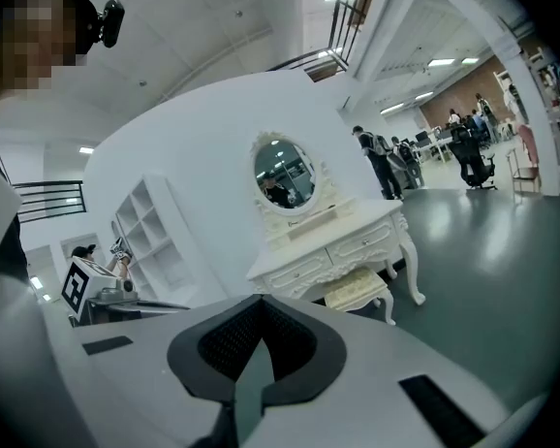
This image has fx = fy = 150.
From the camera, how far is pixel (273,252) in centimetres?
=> around 103.1 centimeters
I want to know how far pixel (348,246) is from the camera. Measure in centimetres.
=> around 74.3 centimeters
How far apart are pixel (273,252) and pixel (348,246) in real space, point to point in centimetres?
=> around 50.5 centimeters
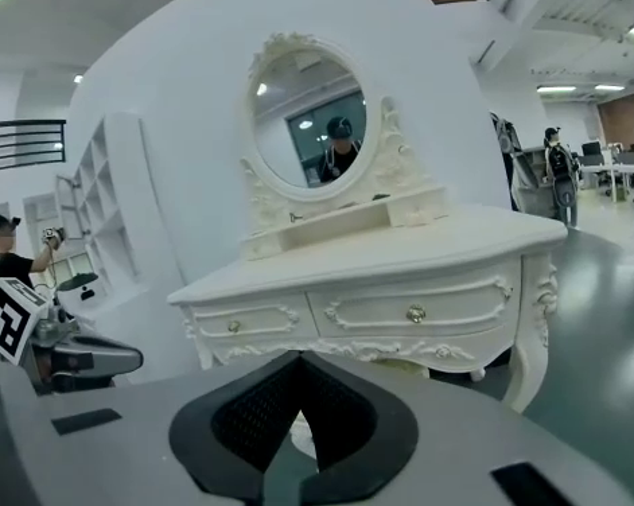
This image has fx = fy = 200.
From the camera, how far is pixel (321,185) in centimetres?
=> around 72.4 centimeters
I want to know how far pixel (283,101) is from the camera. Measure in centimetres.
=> around 68.0 centimeters
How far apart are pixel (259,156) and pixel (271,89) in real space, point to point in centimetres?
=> around 28.9 centimeters
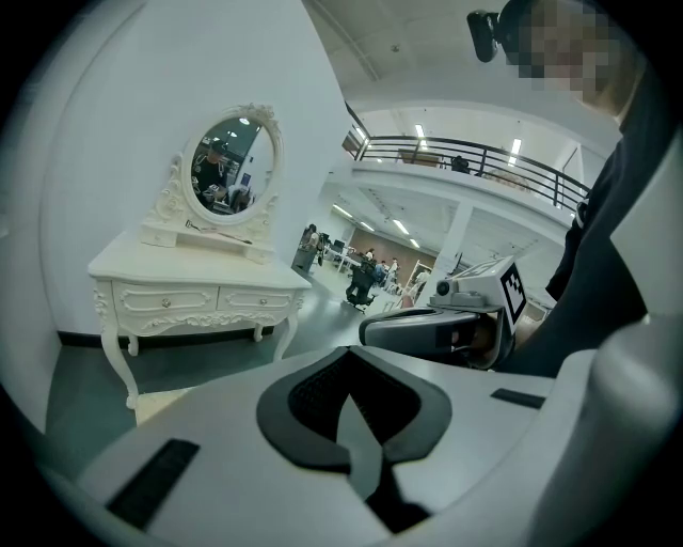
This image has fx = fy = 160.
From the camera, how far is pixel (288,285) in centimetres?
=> around 76.6 centimeters
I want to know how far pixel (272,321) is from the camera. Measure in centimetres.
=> around 78.4 centimeters
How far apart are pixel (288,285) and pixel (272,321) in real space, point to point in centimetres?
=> around 21.5 centimeters
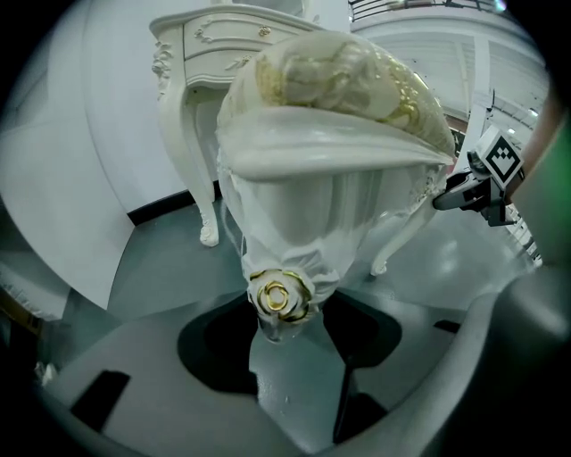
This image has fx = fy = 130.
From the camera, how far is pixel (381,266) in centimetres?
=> around 34.3 centimeters
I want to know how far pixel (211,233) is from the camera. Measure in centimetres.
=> around 47.8 centimeters
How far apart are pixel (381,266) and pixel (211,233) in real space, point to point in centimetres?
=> around 59.6 centimeters
